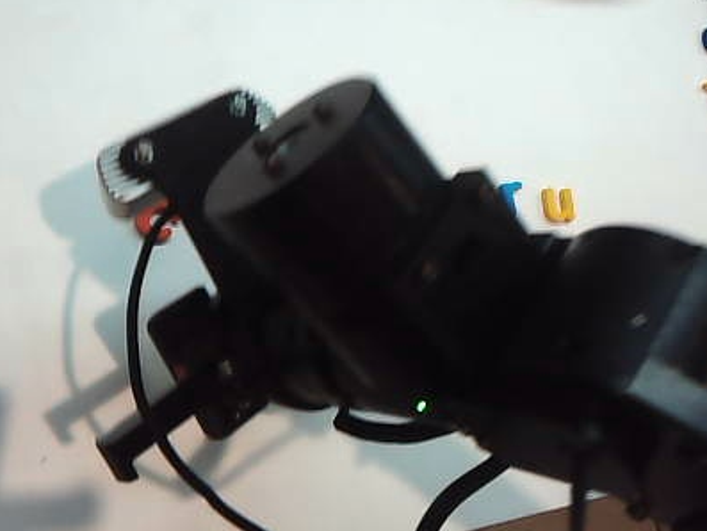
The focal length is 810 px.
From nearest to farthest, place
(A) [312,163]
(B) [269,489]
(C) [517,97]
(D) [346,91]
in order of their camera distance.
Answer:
(A) [312,163], (D) [346,91], (B) [269,489], (C) [517,97]

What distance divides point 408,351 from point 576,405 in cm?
5.0

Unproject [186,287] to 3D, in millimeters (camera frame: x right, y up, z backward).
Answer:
(-91, -12, -444)

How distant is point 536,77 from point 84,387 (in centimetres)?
36.4

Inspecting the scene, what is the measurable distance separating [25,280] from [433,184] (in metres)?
0.27

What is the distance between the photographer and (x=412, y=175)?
0.21 m

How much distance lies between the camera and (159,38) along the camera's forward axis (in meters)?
0.47

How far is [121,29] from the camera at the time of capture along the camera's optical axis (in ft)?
1.50

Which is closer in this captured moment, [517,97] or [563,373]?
[563,373]

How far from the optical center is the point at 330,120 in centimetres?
21.7

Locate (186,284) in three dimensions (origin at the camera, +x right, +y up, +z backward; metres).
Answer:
(-0.091, -0.010, -0.445)

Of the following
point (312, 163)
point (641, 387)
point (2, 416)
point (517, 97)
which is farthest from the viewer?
point (517, 97)

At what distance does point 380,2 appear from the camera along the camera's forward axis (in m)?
0.53

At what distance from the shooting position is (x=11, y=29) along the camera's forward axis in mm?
434

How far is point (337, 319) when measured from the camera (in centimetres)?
22.2

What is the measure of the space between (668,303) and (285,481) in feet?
0.99

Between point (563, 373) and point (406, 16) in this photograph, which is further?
point (406, 16)

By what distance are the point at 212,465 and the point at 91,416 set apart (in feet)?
0.22

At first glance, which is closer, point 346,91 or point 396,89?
point 346,91

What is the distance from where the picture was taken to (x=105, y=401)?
41.9 centimetres

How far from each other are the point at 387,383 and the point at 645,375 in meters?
0.08

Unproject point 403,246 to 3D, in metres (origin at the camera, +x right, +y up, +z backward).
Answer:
(0.013, 0.005, -0.211)

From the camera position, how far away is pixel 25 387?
406mm
